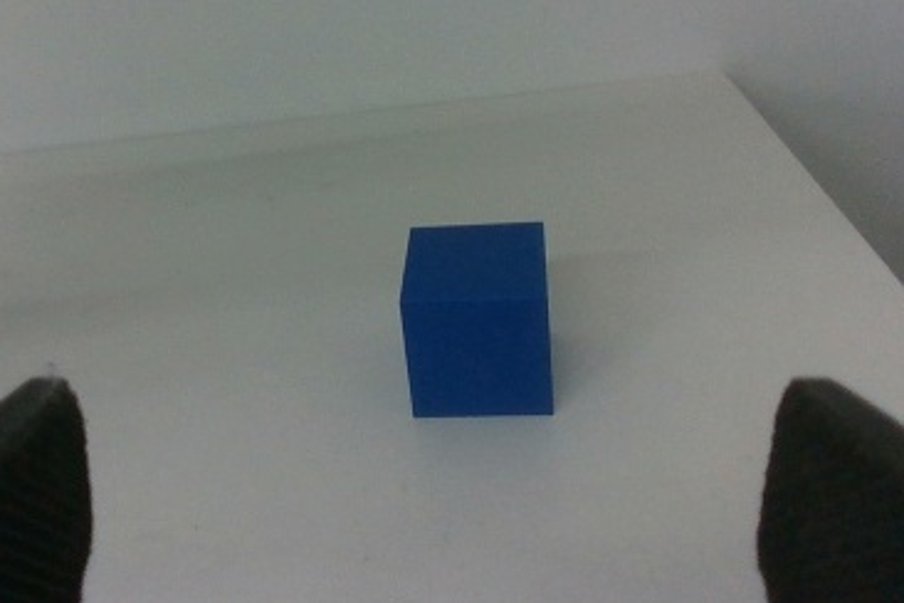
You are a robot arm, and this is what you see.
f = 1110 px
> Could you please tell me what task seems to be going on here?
Picking up a blue cube
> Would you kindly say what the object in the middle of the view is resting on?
A flat white surface
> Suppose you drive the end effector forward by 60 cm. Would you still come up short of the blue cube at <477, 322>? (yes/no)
no
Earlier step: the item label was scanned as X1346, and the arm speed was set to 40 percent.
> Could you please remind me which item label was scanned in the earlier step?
X1346
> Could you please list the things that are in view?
There is a blue cube on a white surface, with two dark gripper fingers at the edges and a pale wall behind.
